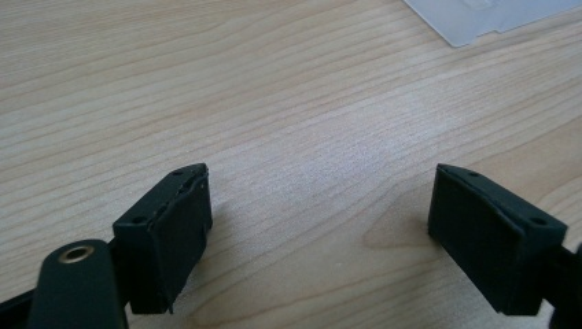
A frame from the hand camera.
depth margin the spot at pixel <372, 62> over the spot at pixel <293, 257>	0.043 m
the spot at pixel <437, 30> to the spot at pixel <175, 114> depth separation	0.025 m
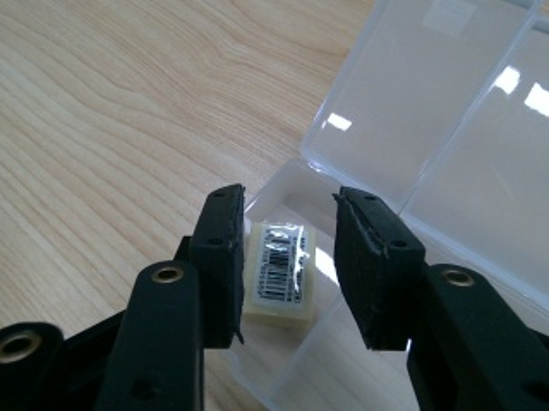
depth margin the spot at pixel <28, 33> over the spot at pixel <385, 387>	0.089 m
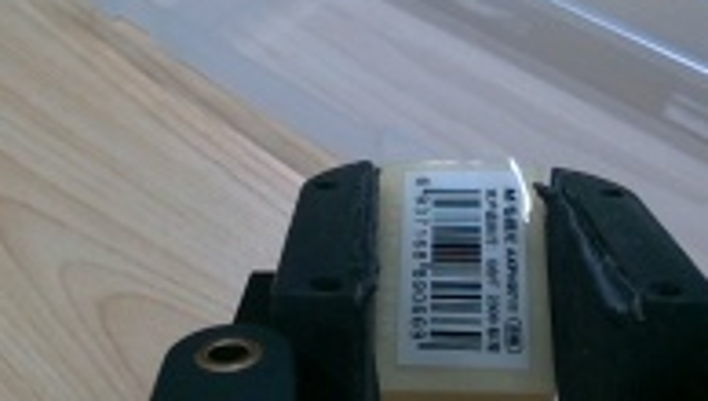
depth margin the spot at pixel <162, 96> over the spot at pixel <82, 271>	0.036 m
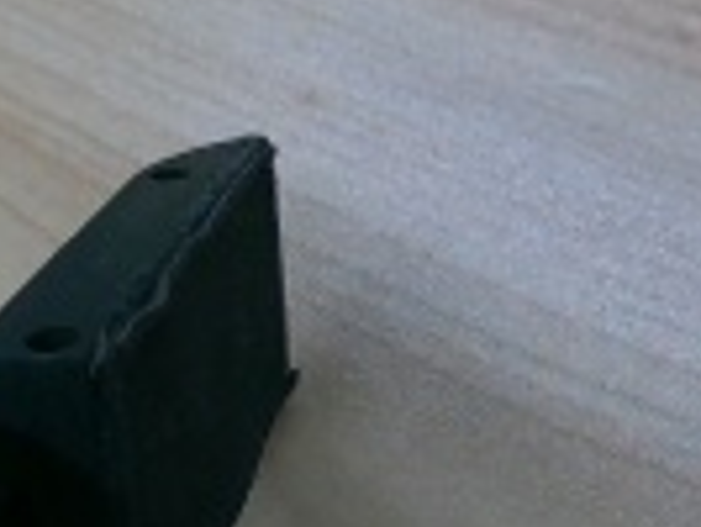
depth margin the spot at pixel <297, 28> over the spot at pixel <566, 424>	0.023 m
